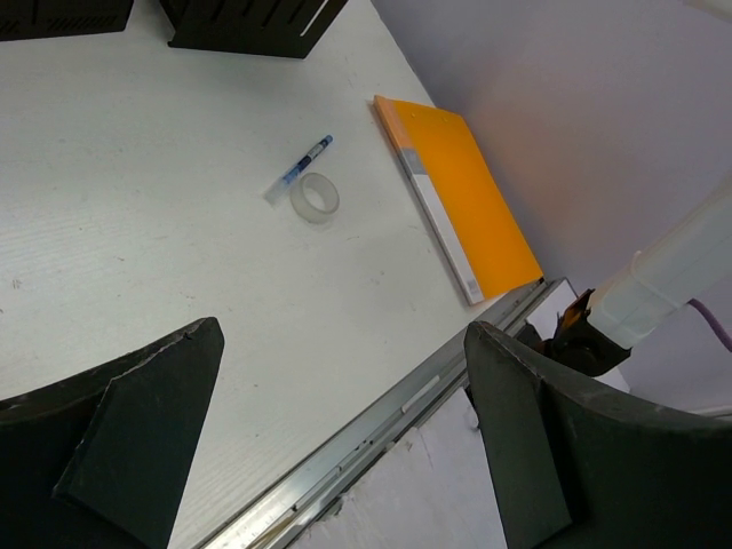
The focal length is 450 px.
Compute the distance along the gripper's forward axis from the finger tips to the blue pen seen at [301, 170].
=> 12.3 inches
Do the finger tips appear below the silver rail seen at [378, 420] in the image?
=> No
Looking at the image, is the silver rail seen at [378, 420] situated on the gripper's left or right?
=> Right
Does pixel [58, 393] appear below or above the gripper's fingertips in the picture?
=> Below
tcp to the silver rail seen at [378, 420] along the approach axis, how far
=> 3.3 inches
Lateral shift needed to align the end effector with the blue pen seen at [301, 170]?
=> Left: 2.2 inches
